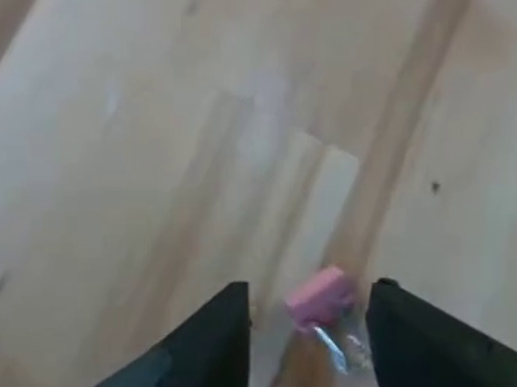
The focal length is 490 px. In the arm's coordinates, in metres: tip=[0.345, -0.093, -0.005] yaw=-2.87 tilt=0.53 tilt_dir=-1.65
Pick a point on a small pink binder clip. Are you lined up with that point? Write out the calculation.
Small pink binder clip: pixel (317, 302)
Spot straight below the gripper: (311, 304)
Gap right in the picture ≈ 0.001 m
Gap up in the picture ≈ 0.001 m
Picture right, in the arm's axes = (cos(yaw), sin(yaw)) = (cos(-2.87), sin(-2.87)) = (-0.963, -0.268)
Picture up, in the arm's axes = (-sin(yaw), cos(yaw)) = (0.268, -0.963)
Move = gap right × picture right + gap up × picture up = 0.001 × (-0.963, -0.268) + 0.001 × (0.268, -0.963) = (-0.001, -0.001) m
Goal = tip + move = (0.345, -0.093) + (-0.001, -0.001) = (0.344, -0.094) m
Length of the move = √((-0.001)² + (-0.001)²) = 0.001 m
Lined up (within 0.02 m)? 0.001 < 0.02, so yes
